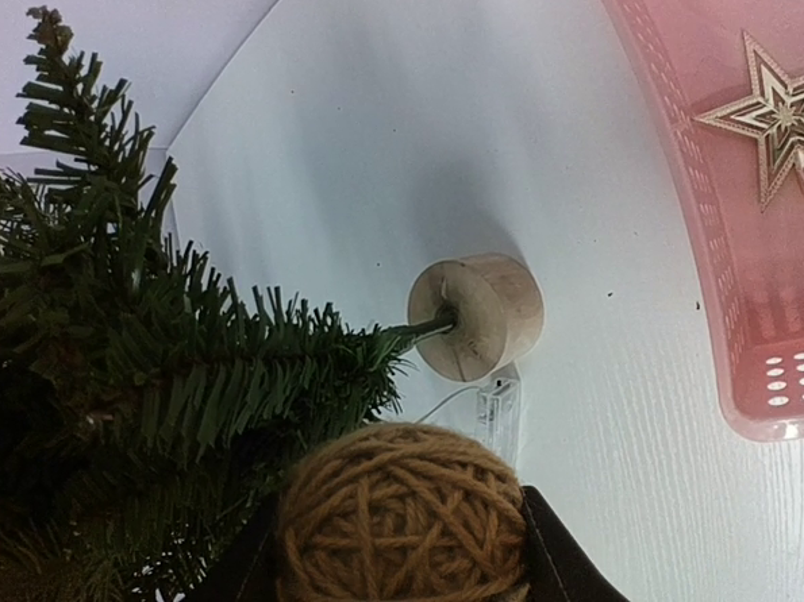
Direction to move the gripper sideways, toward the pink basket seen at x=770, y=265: right.
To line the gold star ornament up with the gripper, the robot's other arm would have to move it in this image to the left.
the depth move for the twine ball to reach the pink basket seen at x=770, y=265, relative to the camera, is farther
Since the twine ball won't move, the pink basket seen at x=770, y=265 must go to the left in the image to meet it.
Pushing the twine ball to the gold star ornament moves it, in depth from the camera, farther
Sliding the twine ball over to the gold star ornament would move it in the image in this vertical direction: up.
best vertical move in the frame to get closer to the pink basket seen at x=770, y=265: up
